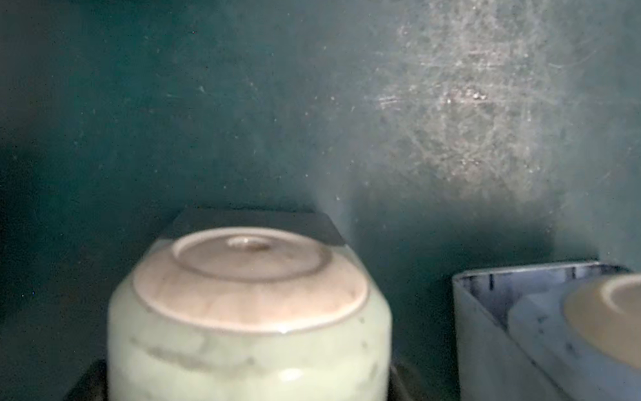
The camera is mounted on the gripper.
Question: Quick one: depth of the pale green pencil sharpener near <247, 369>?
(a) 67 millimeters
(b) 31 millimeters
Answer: (a)

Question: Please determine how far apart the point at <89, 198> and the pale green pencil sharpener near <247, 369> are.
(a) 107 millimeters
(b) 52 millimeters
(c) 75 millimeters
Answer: (a)

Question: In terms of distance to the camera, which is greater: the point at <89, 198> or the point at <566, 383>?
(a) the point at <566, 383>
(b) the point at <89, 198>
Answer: (b)

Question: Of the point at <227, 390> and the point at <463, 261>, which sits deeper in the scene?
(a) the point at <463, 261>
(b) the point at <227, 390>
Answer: (a)

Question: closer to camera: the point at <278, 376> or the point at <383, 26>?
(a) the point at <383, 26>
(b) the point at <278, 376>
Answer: (b)

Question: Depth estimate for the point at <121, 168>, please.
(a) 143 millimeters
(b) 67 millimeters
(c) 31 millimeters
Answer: (a)

